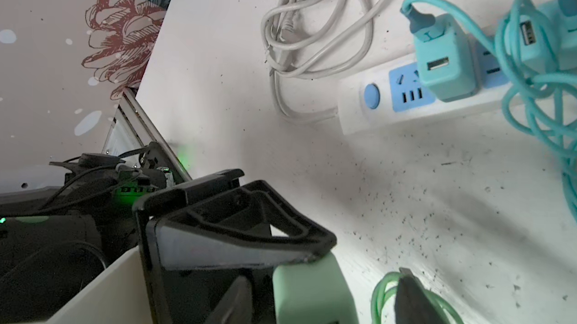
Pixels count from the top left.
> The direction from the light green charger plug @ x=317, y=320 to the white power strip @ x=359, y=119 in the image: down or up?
up
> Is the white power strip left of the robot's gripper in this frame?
no
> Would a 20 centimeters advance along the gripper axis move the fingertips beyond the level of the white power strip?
yes
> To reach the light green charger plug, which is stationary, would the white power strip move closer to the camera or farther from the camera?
closer
